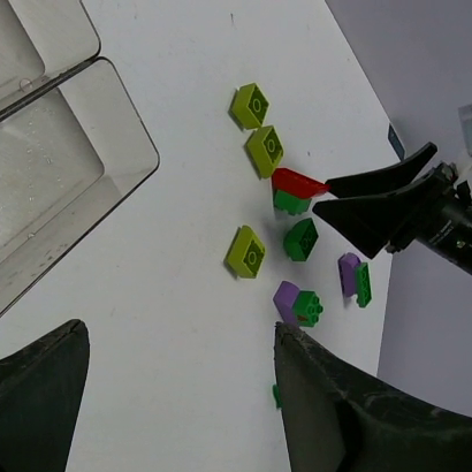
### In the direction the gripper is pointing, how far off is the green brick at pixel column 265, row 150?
approx. 0.331 m

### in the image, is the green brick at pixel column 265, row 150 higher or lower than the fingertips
higher

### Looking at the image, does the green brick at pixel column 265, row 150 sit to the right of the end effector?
yep

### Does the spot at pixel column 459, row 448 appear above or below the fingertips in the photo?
below

